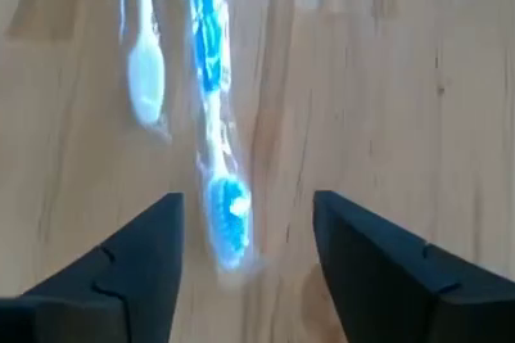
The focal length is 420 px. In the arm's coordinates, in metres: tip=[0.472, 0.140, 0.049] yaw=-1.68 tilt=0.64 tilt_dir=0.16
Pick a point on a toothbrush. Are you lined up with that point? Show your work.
Toothbrush: at (147, 64)
Where the gripper would land if lowered vertically: (270, 217)
Offset right in the image ≈ -0.046 m
Offset up in the image ≈ 0.057 m
Image right, in the arm's axes = (cos(yaw), sin(yaw)) = (cos(-1.68), sin(-1.68)) = (-0.109, -0.994)
Image up, in the arm's axes = (-sin(yaw), cos(yaw)) = (0.994, -0.109)
Move = offset right × image right + offset up × image up = -0.046 × (-0.109, -0.994) + 0.057 × (0.994, -0.109) = (0.062, 0.040) m
Target = tip + move = (0.472, 0.140) + (0.062, 0.040) = (0.534, 0.180) m
Length of the move = √(0.062² + 0.040²) = 0.074 m
Lined up (within 0.02 m)? 0.074 ≥ 0.02, so no
